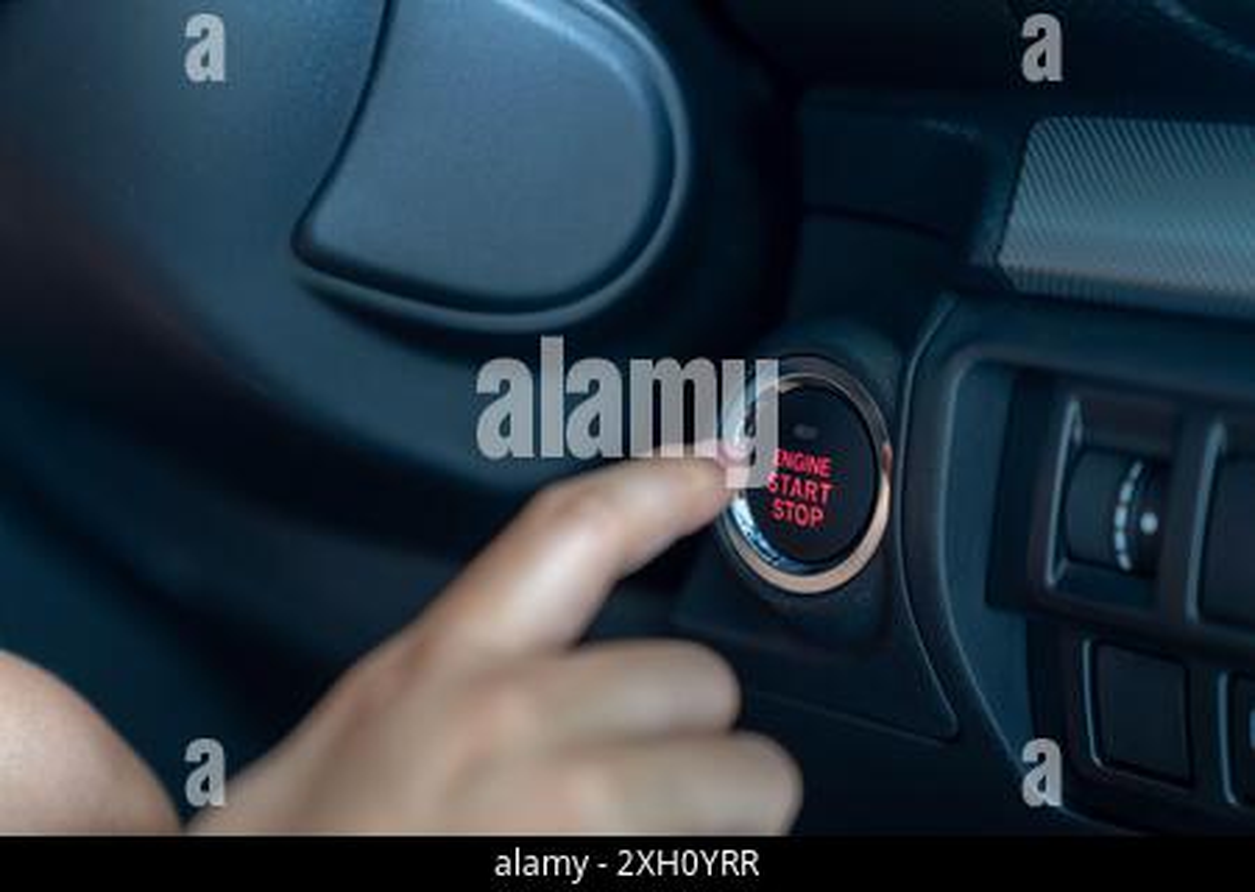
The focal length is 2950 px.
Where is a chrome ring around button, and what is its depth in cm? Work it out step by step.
Position in the image: (740, 505)
Endpoints: (799, 592), (821, 358)
Apparent size = sqrt((821 - 799)^2 + (592 - 358)^2) = 235 px
True size ≈ 3.8 cm
Distance = focal length * true size / apparent size = 2950 * 3.8 / 235 = 47.7 cm
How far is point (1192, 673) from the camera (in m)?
0.425
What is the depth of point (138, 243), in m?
0.496
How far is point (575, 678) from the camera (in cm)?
31.4
